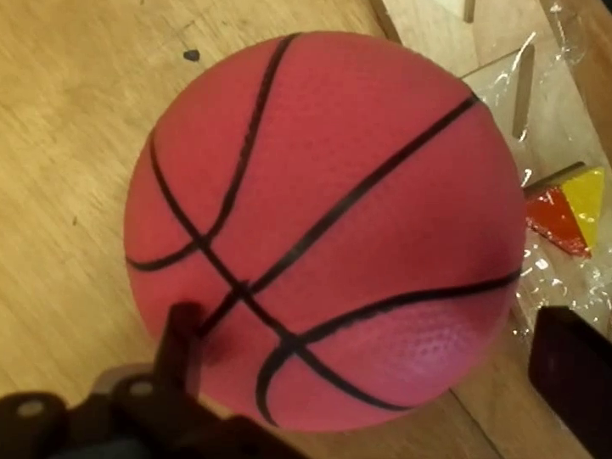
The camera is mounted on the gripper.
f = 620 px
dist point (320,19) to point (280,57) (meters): 0.101
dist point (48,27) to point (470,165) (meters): 0.176
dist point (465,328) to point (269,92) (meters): 0.077
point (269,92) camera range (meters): 0.153
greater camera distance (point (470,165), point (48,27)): point (48,27)
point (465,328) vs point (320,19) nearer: point (465,328)
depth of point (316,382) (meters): 0.155
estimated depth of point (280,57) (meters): 0.159
